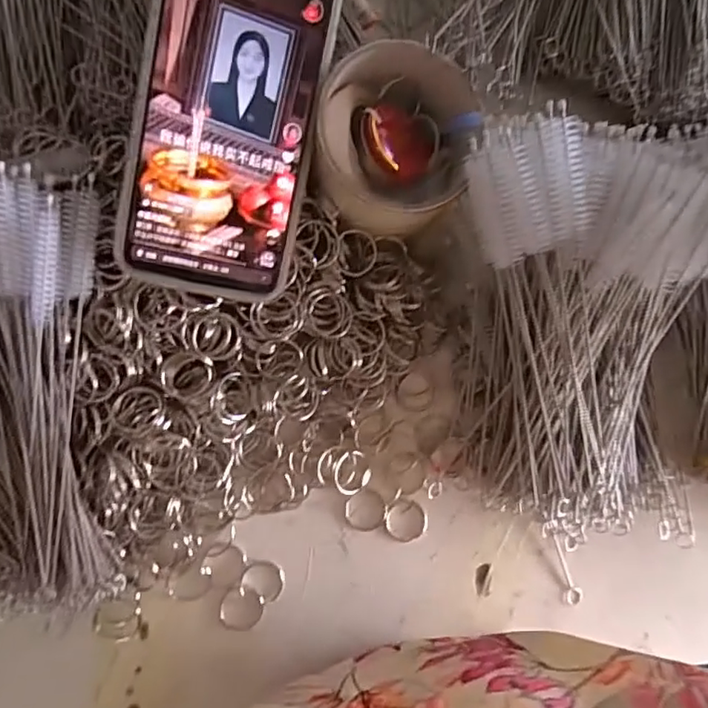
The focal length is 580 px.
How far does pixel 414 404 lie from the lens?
34.6 cm

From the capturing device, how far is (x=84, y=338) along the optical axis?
0.926ft

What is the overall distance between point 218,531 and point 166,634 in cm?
6.2

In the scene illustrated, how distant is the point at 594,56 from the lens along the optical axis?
0.330 m

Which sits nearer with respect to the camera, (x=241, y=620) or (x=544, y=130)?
(x=544, y=130)

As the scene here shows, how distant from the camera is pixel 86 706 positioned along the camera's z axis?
31.3cm

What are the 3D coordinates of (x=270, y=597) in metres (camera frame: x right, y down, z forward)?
(-0.047, 0.139, 0.328)

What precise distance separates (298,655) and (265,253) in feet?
0.748

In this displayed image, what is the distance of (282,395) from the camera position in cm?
31.1

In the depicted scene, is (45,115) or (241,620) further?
(241,620)

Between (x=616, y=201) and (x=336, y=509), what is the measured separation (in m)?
0.219

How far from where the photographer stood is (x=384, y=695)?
0.235 meters

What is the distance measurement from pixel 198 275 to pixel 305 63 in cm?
11.0

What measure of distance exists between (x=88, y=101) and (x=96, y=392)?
5.46 inches

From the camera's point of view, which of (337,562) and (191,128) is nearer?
(191,128)

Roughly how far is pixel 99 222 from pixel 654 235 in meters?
0.259

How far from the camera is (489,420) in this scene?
0.336 meters

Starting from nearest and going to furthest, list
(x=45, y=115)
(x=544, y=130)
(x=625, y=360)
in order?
1. (x=544, y=130)
2. (x=45, y=115)
3. (x=625, y=360)

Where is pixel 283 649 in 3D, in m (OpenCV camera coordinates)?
(-0.040, 0.169, 0.330)

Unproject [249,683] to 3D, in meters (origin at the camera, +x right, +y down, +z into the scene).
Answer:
(-0.059, 0.187, 0.327)

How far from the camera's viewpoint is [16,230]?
25.8 centimetres

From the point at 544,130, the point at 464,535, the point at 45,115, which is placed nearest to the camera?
the point at 544,130

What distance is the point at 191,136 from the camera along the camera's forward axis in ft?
0.847
